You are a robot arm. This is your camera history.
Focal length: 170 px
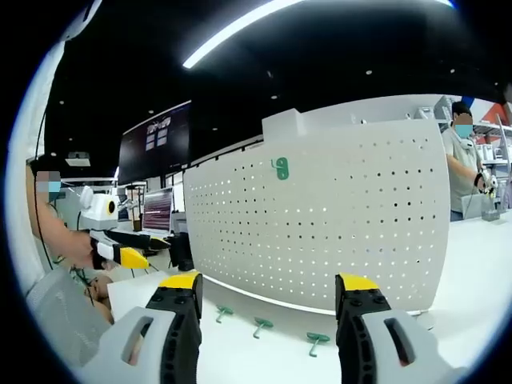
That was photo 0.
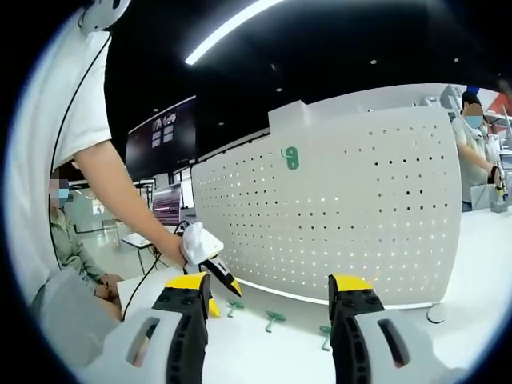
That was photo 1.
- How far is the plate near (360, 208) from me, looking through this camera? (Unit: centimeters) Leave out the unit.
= 25.3
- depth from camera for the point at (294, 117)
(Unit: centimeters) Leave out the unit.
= 274.2
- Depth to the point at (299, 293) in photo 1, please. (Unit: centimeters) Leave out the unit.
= 33.8
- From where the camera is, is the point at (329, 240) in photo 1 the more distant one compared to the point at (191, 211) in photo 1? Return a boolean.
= false
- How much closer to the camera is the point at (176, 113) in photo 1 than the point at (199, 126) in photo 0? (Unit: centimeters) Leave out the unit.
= 262.1
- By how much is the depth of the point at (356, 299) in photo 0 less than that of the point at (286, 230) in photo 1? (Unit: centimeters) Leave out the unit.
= 28.0
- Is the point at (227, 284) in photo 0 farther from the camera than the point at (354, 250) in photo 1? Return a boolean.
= true
